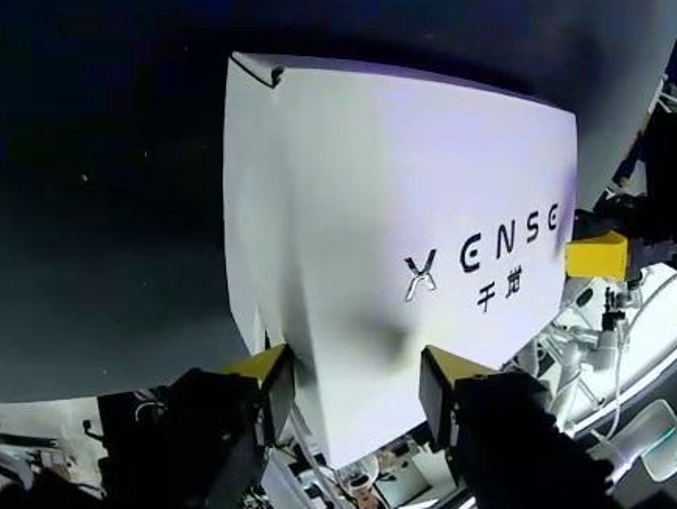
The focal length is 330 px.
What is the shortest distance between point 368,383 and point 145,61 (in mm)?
140

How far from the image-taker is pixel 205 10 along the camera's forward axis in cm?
7.9

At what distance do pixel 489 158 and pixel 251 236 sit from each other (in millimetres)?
96

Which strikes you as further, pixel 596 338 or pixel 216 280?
pixel 596 338

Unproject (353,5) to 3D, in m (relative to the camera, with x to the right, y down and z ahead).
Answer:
(0.004, -0.093, 0.098)

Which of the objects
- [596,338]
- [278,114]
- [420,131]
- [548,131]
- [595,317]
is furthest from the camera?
[595,317]

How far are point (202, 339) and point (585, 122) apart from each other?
399 millimetres

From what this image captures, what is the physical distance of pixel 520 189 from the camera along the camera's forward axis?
5.41 inches

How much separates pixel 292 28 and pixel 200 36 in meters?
0.033

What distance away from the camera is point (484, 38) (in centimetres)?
13.3

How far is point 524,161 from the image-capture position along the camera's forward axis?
133mm

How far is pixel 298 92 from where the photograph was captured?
0.073m

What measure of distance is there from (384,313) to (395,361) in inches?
1.01

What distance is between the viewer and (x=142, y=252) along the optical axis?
13.3 centimetres

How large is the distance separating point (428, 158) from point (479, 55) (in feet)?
0.313

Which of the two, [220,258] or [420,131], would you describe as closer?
[420,131]

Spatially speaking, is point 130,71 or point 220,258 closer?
point 130,71

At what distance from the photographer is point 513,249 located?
150mm

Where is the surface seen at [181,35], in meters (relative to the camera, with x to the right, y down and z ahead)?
(-0.053, -0.070, 0.081)

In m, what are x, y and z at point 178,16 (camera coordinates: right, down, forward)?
(-0.053, -0.074, 0.076)

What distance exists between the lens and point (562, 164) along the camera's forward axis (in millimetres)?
160

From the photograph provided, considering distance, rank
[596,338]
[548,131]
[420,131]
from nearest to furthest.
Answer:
[420,131] → [548,131] → [596,338]

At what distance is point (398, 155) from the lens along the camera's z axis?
3.72 inches
